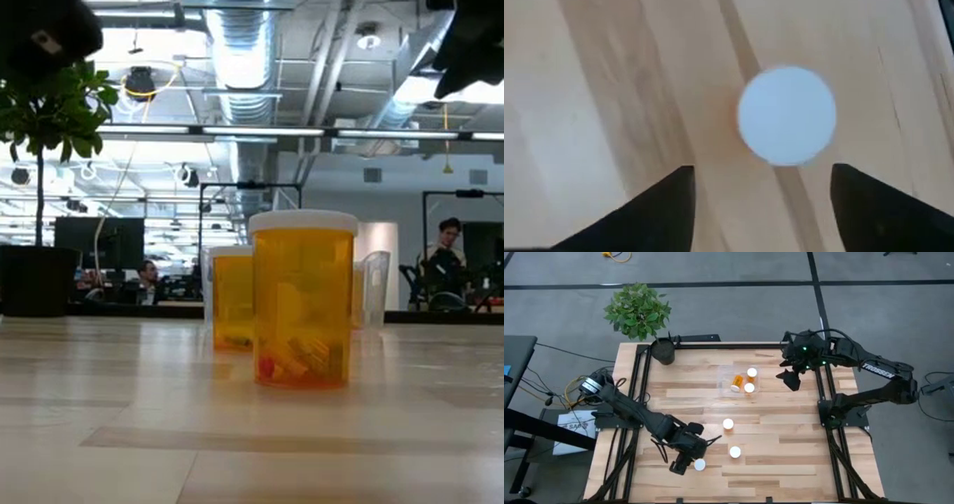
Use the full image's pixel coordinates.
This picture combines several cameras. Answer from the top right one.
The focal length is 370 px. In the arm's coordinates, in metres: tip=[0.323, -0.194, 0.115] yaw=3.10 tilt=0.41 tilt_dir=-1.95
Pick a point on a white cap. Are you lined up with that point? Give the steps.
White cap: at (787, 114)
Where the gripper would land: (723, 156)
Offset right in the picture: about 0.022 m
Offset up in the picture: about 0.023 m
Picture right, in the arm's axes = (cos(yaw), sin(yaw)) = (cos(3.10), sin(3.10)) = (-0.999, 0.042)
Picture up, in the arm's axes = (-sin(yaw), cos(yaw)) = (-0.042, -0.999)
Move = offset right * picture right + offset up * picture up = 0.022 * (-0.999, 0.042) + 0.023 * (-0.042, -0.999) = (-0.023, -0.022) m
Target = tip + move = (0.323, -0.194) + (-0.023, -0.022) = (0.300, -0.216) m
Distance to move = sqrt((-0.023)^2 + (-0.022)^2) = 0.032 m
Lined up (within 0.02 m)? 0.032 >= 0.02, so no
